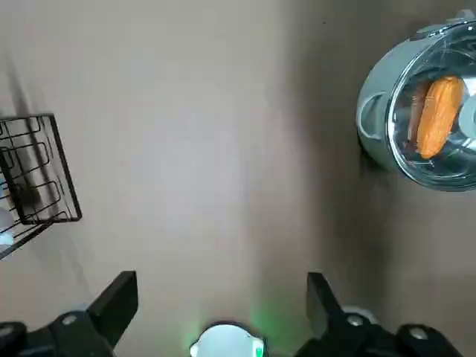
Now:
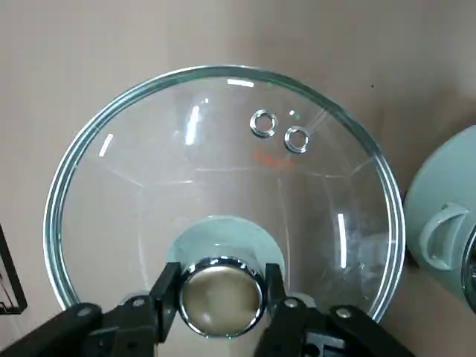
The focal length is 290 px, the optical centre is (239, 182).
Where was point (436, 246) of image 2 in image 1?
[370, 126]
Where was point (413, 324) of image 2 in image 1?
[379, 219]
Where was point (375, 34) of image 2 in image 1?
out of view
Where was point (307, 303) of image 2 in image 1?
on the gripper
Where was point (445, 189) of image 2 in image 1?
[375, 86]
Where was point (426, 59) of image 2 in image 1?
[362, 1]
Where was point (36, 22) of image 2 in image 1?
out of view
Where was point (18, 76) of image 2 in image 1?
[77, 35]
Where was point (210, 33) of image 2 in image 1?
out of view
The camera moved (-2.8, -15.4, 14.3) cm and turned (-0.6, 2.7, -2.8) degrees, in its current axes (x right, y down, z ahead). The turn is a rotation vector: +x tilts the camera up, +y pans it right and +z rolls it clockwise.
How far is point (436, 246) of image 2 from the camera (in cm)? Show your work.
In image 1: (370, 126)
Lens distortion: small
With the camera's turn undone = (370, 126) rotated by (0.6, -2.7, 2.8) degrees = (357, 130)
Parallax in y = 130 - 246 = -116 px
Pixels from centre = 130 - 182 = -52 px
Depth = (focal length * move down - pixels from centre * move ahead) / parallax = (290 * (-15.4) - (-52) * 14.3) / (-116) = (-4466 - (-743.6)) / (-116) = -3722.4 / (-116) = 32.1 cm
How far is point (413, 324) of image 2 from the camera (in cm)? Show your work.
In image 1: (379, 219)
Lens distortion: small
With the camera's turn undone = (379, 219) rotated by (0.6, -2.7, 2.8) degrees = (361, 221)
Parallax in y = 221 - 324 = -103 px
Pixels from centre = 221 - 182 = 39 px
Depth = (focal length * move down - pixels from centre * move ahead) / parallax = (290 * (-15.4) - 39 * 14.3) / (-103) = (-4466 - 557.7) / (-103) = -5023.7 / (-103) = 48.8 cm
